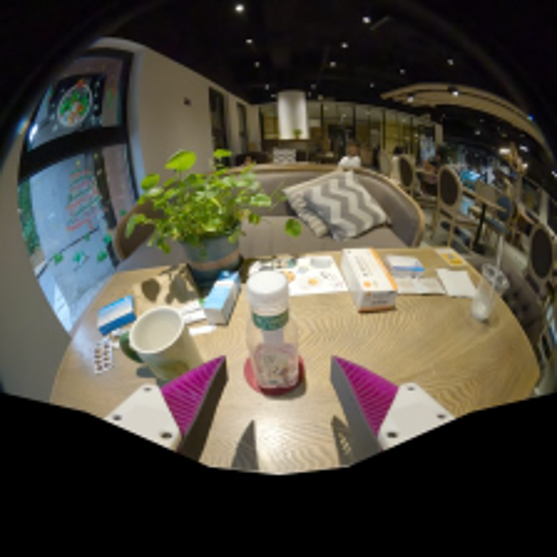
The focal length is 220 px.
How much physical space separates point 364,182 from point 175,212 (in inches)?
49.37

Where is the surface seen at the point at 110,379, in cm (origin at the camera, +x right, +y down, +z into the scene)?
(-30.3, 18.3, 26.4)

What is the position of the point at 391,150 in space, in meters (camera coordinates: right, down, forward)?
(3.254, -3.677, 4.833)

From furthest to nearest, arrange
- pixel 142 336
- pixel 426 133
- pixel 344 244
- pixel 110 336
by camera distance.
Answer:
pixel 426 133 → pixel 344 244 → pixel 110 336 → pixel 142 336

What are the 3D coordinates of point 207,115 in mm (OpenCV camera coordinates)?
(-1089, -2478, 2482)

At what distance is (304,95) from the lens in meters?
3.612

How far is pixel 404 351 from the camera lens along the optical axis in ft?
0.977

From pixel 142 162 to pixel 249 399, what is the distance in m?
1.799

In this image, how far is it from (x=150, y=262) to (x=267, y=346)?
38.95 inches

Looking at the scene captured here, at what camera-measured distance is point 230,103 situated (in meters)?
3.350

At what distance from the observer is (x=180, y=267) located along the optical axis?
558mm

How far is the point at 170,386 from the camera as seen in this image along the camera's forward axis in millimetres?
101

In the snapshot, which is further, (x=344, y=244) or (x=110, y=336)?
(x=344, y=244)

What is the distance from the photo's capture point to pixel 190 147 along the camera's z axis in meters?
2.115

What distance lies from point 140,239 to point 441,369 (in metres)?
1.500

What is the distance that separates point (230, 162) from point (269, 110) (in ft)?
8.212

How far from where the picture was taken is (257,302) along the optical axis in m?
0.193

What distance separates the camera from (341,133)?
4.819 m

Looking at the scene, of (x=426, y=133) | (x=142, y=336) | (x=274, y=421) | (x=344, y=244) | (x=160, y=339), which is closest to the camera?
(x=274, y=421)

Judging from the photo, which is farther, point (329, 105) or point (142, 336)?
point (329, 105)

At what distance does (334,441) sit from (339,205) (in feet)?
3.731

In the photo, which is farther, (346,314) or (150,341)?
(346,314)

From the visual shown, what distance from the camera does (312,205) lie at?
1189 mm
